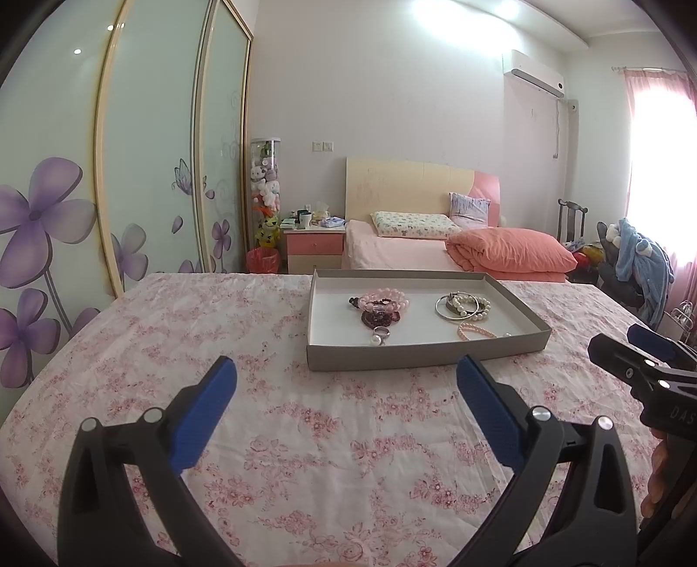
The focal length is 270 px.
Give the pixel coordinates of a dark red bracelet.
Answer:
(384, 319)

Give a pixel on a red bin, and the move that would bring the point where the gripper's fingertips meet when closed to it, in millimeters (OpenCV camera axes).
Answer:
(262,260), offset (-623, -211, 1760)

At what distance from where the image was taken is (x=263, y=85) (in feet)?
5.681

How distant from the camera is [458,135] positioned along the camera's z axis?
2008mm

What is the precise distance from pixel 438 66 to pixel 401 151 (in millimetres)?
980

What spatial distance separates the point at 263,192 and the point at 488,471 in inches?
83.73

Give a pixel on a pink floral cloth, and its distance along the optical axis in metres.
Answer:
[304,436], 0.196 metres

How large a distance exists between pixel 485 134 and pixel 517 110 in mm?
570

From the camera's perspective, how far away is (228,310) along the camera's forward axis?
372mm

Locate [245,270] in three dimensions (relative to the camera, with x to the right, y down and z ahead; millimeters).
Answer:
(-895, -127, 2241)

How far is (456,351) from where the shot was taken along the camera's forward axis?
0.271 m

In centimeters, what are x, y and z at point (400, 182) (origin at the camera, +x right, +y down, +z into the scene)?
(44.9, -85.8, 211.1)

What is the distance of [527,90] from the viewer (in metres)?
1.768

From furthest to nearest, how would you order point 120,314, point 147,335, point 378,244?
point 378,244 > point 120,314 > point 147,335

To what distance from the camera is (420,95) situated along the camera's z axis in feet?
6.074

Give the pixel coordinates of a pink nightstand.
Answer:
[314, 248]

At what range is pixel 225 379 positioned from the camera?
0.305 feet

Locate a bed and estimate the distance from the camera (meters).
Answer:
(435,248), 1.676 meters

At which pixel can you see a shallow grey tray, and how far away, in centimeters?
(417, 354), 26.8 centimeters

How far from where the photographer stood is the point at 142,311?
1.130 ft

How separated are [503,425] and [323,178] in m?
2.276

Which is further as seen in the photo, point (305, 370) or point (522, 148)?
point (522, 148)

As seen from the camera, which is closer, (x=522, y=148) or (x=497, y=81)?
(x=497, y=81)
